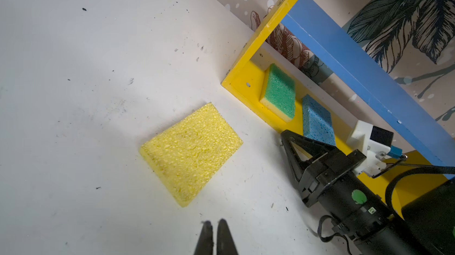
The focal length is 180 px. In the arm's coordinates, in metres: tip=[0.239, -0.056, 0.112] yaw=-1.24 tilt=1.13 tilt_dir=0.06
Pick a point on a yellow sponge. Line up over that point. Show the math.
Yellow sponge: pixel (191, 153)
Where the gripper would land: (155, 241)
Offset right in the image ≈ 0.024 m
Offset up in the image ≈ 0.084 m
Image right, in the arm's axes = (cos(yaw), sin(yaw)) = (cos(-1.24), sin(-1.24)) = (0.325, -0.946)
Image up, in the arm's axes = (-sin(yaw), cos(yaw)) = (0.946, 0.325)
Move = offset right × image right + offset up × image up = 0.024 × (0.325, -0.946) + 0.084 × (0.946, 0.325) = (0.087, 0.005) m
Goal = tip + move = (0.239, -0.056) + (0.087, 0.005) = (0.326, -0.051) m
Length of the move = √(0.087² + 0.005²) = 0.087 m
Lined up to begin with (within 0.02 m)? 0.087 ≥ 0.02, so no
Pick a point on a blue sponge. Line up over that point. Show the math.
Blue sponge: pixel (317, 122)
Where the gripper would land: (155, 241)
Offset right in the image ≈ 0.298 m
Offset up in the image ≈ 0.204 m
Image right, in the arm's axes = (cos(yaw), sin(yaw)) = (cos(-1.24), sin(-1.24)) = (0.325, -0.946)
Image up, in the arm's axes = (-sin(yaw), cos(yaw)) = (0.946, 0.325)
Move = offset right × image right + offset up × image up = 0.298 × (0.325, -0.946) + 0.204 × (0.946, 0.325) = (0.290, -0.216) m
Goal = tip + move = (0.239, -0.056) + (0.290, -0.216) = (0.529, -0.272) m
Length of the move = √(0.290² + (-0.216)²) = 0.362 m
Lined up to begin with (within 0.02 m)? 0.362 ≥ 0.02, so no
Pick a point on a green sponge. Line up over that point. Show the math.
Green sponge: pixel (279, 92)
Where the gripper would land: (155, 241)
Offset right in the image ≈ 0.191 m
Offset up in the image ≈ 0.234 m
Image right, in the arm's axes = (cos(yaw), sin(yaw)) = (cos(-1.24), sin(-1.24)) = (0.325, -0.946)
Image up, in the arm's axes = (-sin(yaw), cos(yaw)) = (0.946, 0.325)
Move = offset right × image right + offset up × image up = 0.191 × (0.325, -0.946) + 0.234 × (0.946, 0.325) = (0.283, -0.105) m
Goal = tip + move = (0.239, -0.056) + (0.283, -0.105) = (0.522, -0.161) m
Length of the move = √(0.283² + (-0.105)²) = 0.302 m
Lined up to begin with (within 0.02 m)? 0.302 ≥ 0.02, so no
